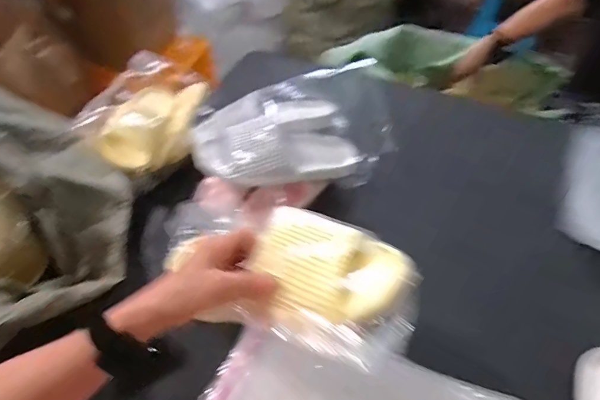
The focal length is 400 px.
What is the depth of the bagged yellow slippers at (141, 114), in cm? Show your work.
Endpoints: (197, 73), (108, 163)
Actual size ≈ 24.3 cm
Size in pixels = √((197 - 108)² + (163 - 73)²) = 127 px
Depth = focal length × actual size / size in pixels = 400 × 24.3 / 127 = 76.5 cm
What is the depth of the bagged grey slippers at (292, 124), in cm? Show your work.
Endpoints: (192, 160), (390, 116)
Actual size ≈ 36.6 cm
Size in pixels = √((390 - 192)² + (160 - 116)²) = 203 px
Depth = focal length × actual size / size in pixels = 400 × 36.6 / 203 = 72.1 cm
